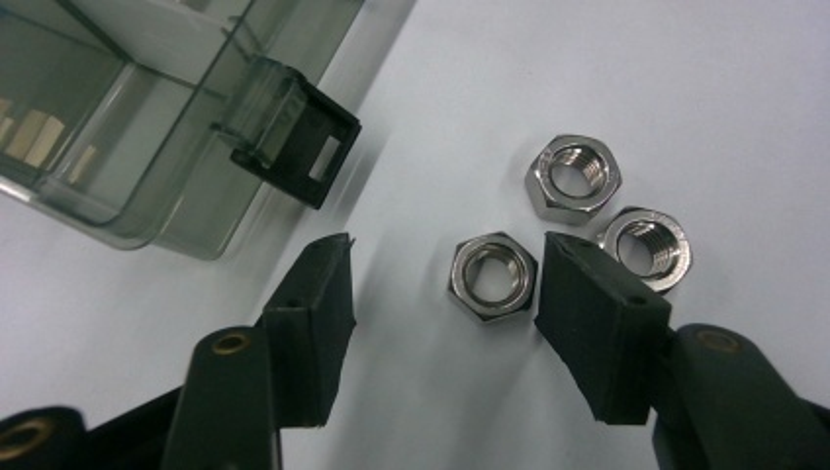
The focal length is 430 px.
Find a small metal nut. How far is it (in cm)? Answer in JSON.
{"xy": [580, 151], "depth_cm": 11.1}
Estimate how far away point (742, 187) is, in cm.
11.6
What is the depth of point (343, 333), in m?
0.086
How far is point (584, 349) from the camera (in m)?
0.076
